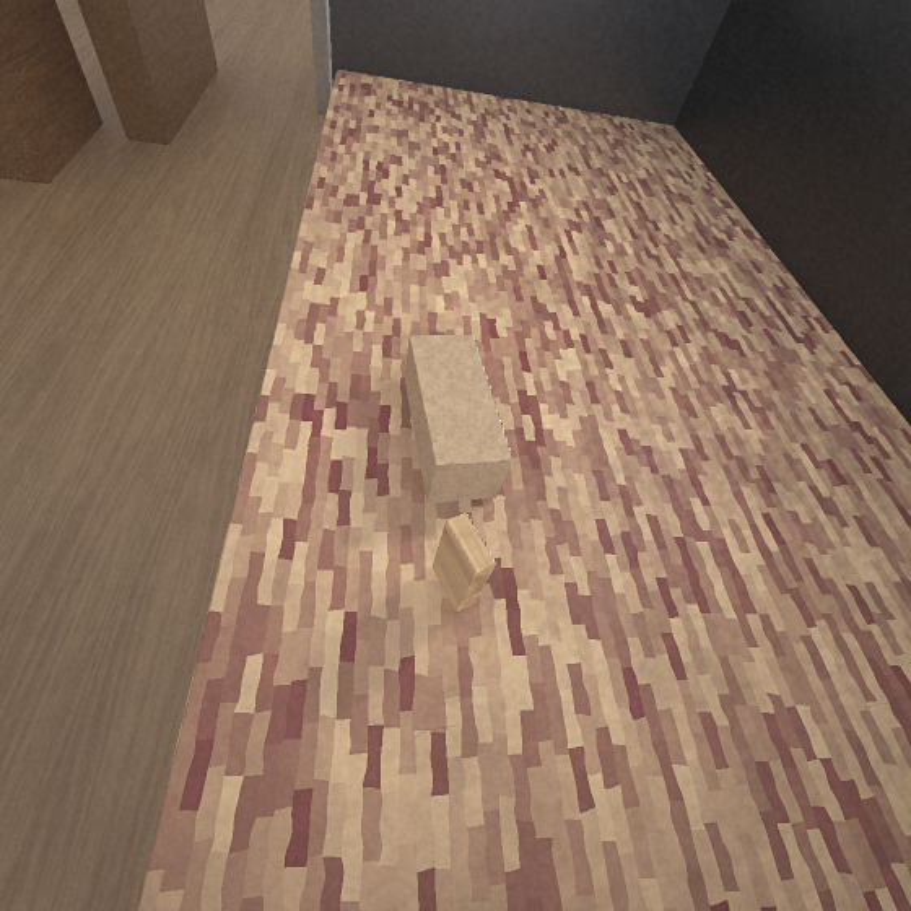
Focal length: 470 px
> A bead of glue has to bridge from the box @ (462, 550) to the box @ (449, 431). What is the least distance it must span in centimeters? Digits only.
5
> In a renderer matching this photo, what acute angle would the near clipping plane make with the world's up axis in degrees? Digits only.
53
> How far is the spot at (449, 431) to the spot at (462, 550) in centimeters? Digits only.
11
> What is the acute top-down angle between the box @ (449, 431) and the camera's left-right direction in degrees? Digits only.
79
